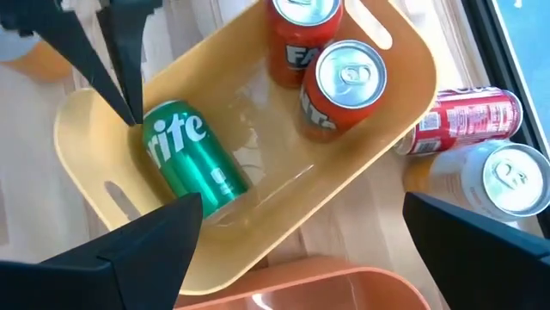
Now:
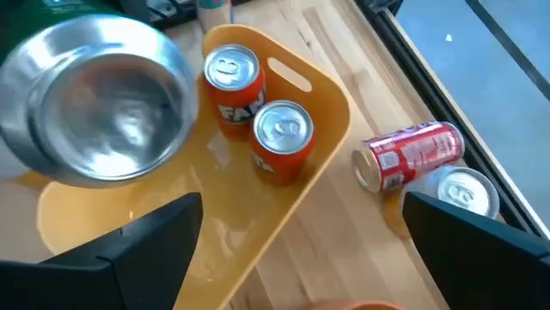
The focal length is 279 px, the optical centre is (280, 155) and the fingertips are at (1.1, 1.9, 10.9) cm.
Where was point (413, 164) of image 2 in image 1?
[456, 131]
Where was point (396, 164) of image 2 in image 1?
[436, 128]
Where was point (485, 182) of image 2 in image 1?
[543, 166]
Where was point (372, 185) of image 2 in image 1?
[402, 146]
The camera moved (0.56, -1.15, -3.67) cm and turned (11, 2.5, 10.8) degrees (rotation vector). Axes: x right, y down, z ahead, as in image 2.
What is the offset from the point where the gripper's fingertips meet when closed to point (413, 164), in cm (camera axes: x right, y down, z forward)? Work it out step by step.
Match in image 1: (456, 131)
Lens distortion: small
With the camera's turn undone = (456, 131) rotated by (-11, -2.5, -10.8) degrees = (436, 154)
Disparity in x = 436 − 413 = 23 px
Pixels from centre = 436 − 280 = 156 px
Depth = (focal length × move right − pixels from centre × move ahead) / disparity = (279 × 0.56 − 156 × (-3.67)) / 23 = (156.24 − (-572.52)) / 23 = 728.76 / 23 = 31.7 cm
Right of the camera = (x − centre x) × depth / focal length = (413 − 280) × 31.7 / 279 = 15.1 cm
Down from the camera = (y − centre y) × depth / focal length = (164 − 155) × 31.7 / 279 = 1.0 cm
From the fingertips = (right, down, depth) − fingertips = (15.1, 1.0, 31.7) − (1.1, 1.9, 10.9) = (14.0, -0.9, 20.8) cm
Is that point where the fingertips would close? no
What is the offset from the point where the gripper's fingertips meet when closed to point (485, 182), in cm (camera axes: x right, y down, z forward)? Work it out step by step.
Match in image 1: (543, 166)
Lens distortion: small
With the camera's turn undone = (543, 166) rotated by (-11, -2.5, -10.8) degrees = (526, 171)
Disparity in x = 526 − 485 = 41 px
Pixels from centre = 526 − 280 = 246 px
Depth = (focal length × move right − pixels from centre × move ahead) / disparity = (279 × 0.56 − 246 × (-3.67)) / 41 = (156.24 − (-902.82)) / 41 = 1059.06 / 41 = 25.8 cm
Right of the camera ≈ 19.1 cm
Down from the camera ≈ 2.6 cm
From the fingertips = (right, down, depth) − fingertips = (19.1, 2.6, 25.8) − (1.1, 1.9, 10.9) = (18.0, 0.7, 14.9) cm
Is that point where the fingertips would close? no
